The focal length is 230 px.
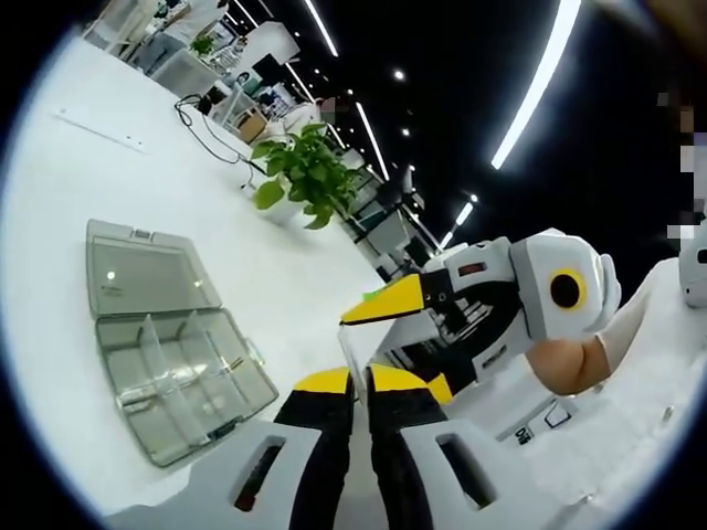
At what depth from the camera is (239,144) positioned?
0.918 metres

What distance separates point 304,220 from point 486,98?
2945 mm

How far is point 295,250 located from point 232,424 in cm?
58.1

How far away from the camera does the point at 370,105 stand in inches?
166.40

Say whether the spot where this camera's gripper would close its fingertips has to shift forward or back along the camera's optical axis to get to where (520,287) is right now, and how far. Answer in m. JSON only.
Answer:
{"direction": "forward", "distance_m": 0.024}

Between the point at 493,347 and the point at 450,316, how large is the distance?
338.9 centimetres

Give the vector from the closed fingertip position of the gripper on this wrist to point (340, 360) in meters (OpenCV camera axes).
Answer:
(-0.041, 0.147, 0.348)

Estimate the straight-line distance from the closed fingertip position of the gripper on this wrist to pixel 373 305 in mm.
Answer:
38

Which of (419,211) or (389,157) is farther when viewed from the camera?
(419,211)

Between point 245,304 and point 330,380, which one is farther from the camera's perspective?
point 245,304

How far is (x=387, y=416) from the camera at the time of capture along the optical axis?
0.210 feet

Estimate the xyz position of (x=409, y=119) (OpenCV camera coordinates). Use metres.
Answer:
(0.984, -2.784, 3.801)

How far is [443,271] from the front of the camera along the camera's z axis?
0.136 metres

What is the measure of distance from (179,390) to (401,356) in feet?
10.197

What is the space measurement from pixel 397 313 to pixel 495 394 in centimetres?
246.8

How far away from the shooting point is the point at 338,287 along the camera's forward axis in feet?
2.578

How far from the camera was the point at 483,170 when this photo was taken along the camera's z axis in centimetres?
327.1

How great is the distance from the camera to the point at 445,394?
0.119 m

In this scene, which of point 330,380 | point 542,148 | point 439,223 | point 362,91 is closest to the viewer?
point 330,380

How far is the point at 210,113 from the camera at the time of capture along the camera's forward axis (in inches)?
68.60

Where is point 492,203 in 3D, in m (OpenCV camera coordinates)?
(2.458, -1.107, 3.673)

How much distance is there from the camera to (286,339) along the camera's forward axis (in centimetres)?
36.4

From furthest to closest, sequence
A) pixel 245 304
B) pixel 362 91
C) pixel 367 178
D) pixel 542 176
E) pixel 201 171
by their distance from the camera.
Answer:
pixel 367 178, pixel 362 91, pixel 542 176, pixel 201 171, pixel 245 304

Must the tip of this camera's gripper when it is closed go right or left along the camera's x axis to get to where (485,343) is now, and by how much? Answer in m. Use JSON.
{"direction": "right", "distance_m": 0.083}

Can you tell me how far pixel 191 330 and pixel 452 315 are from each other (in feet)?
11.331

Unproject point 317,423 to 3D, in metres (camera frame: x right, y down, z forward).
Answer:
(-0.013, 0.051, 0.061)

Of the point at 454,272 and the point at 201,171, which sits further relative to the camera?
the point at 201,171
